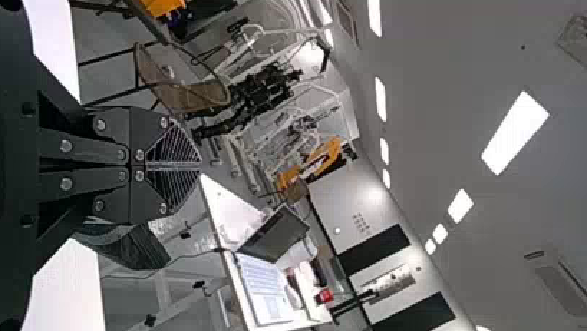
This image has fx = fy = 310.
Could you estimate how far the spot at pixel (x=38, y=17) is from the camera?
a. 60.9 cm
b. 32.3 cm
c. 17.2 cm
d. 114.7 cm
a
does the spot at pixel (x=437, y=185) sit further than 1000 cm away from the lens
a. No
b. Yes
a
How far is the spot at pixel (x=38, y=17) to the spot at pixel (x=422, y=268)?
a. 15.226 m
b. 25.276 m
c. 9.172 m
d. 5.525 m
c
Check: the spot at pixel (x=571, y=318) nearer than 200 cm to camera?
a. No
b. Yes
a
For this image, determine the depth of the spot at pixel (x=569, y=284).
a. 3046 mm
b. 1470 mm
a
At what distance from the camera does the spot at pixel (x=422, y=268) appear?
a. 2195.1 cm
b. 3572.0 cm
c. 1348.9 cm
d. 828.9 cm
d
